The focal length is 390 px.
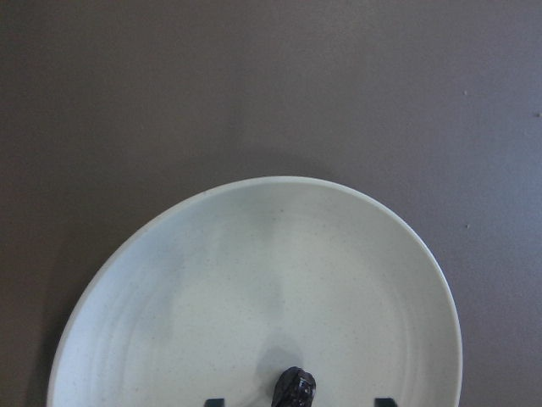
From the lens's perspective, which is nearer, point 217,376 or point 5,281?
point 5,281

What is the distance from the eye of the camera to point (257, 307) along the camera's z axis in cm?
20.1

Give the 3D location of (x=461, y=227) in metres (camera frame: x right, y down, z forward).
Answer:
(0.118, 0.014, 0.244)

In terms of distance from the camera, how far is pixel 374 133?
22.6 centimetres

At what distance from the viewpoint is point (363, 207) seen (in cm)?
19.6

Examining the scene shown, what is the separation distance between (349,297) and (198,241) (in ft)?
0.290

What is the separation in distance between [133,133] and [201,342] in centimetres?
10.7

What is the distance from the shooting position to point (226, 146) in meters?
0.202

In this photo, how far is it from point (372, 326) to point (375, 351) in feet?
0.046

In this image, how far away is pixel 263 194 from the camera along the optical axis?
184 mm

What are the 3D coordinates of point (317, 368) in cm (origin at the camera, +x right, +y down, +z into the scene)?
(2.4, 8.6, 21.0)

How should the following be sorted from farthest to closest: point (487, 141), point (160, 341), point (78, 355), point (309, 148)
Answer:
1. point (487, 141)
2. point (309, 148)
3. point (160, 341)
4. point (78, 355)

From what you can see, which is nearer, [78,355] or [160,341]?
[78,355]

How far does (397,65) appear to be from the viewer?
230mm

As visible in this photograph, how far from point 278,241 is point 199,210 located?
4.7 centimetres

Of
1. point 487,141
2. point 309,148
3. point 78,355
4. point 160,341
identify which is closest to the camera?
point 78,355

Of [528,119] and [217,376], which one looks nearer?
[217,376]

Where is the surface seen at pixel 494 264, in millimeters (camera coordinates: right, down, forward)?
(142, 37, 251)

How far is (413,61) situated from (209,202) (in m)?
0.151

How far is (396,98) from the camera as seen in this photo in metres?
0.230

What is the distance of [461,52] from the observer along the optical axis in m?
0.242

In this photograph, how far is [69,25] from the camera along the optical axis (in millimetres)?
180

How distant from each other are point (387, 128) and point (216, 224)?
0.116m
